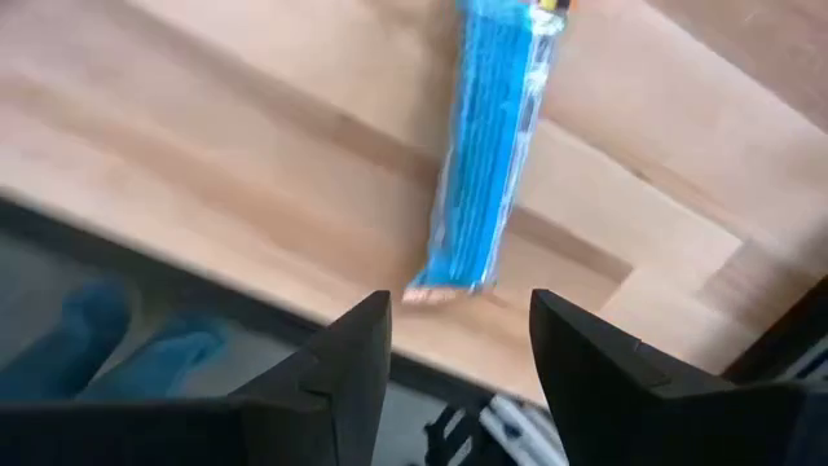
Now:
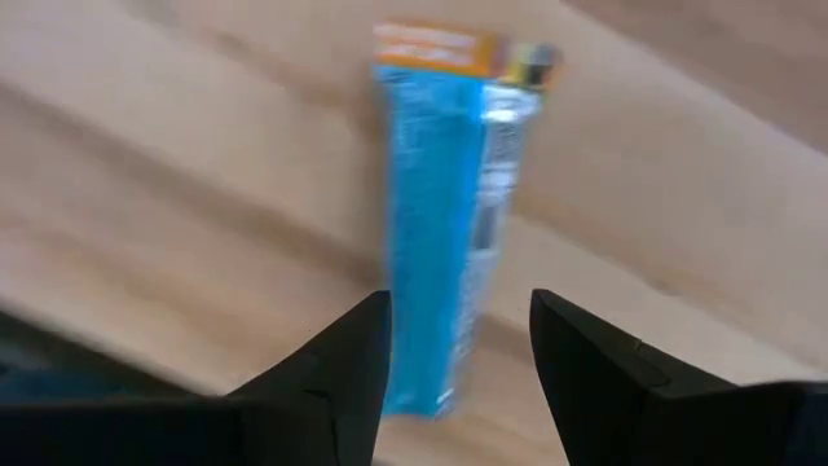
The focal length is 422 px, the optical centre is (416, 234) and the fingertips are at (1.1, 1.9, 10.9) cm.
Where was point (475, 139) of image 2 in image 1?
[528, 43]
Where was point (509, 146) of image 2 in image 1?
[545, 56]
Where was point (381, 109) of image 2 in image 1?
[451, 26]
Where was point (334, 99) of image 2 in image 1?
[410, 18]
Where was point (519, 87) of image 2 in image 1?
[550, 12]
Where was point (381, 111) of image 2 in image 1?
[450, 28]
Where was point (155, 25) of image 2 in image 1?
out of view
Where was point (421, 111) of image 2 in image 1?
[487, 20]
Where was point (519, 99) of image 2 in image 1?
[551, 19]
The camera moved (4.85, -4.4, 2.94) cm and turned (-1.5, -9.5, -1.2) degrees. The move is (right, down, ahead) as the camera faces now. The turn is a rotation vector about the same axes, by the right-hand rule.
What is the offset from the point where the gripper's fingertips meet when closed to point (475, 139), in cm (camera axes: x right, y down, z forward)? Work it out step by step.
Same point in image 1: (528, 43)
Lens distortion: small
Without the rotation = (528, 43) rotated by (1.5, 9.5, 1.2) degrees = (614, 20)
Parallax in x = 614 − 475 = 139 px
Pixels from centre = 614 − 416 = 198 px
Depth = (focal length × move right − pixels from centre × move ahead) ÷ parallax = (422 × 4.85 − 198 × 2.94) ÷ 139 = (2046.7 − 582.12) ÷ 139 = 1464.58 ÷ 139 = 10.5 cm
Right of the camera = (x − centre x) × depth ÷ focal length = (475 − 416) × 10.5 ÷ 422 = 1.5 cm
Down from the camera = (y − centre y) × depth ÷ focal length = (139 − 234) × 10.5 ÷ 422 = -2.4 cm
Offset = (right, down, depth) − fingertips = (1.5, -2.4, 10.5) − (1.1, 1.9, 10.9) = (0.4, -4.3, -0.4) cm
Would closing now pinch that exact spot? no
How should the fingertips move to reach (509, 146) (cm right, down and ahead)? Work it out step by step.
Same point in image 1: (545, 56)
Lens distortion: small
Without the rotation = (545, 56) rotated by (1.5, 9.5, 1.2) degrees = (633, 34)
Parallax in x = 633 − 509 = 124 px
Pixels from centre = 633 − 416 = 217 px
Depth = (focal length × move right − pixels from centre × move ahead) ÷ parallax = (422 × 4.85 − 217 × 2.94) ÷ 124 = (2046.7 − 637.98) ÷ 124 = 1408.72 ÷ 124 = 11.4 cm
Right of the camera = (x − centre x) × depth ÷ focal length = (509 − 416) × 11.4 ÷ 422 = 2.5 cm
Down from the camera = (y − centre y) × depth ÷ focal length = (146 − 234) × 11.4 ÷ 422 = -2.4 cm
Offset = (right, down, depth) − fingertips = (2.5, -2.4, 11.4) − (1.1, 1.9, 10.9) = (1.4, -4.3, 0.5) cm
Would closing now pinch that exact spot? no
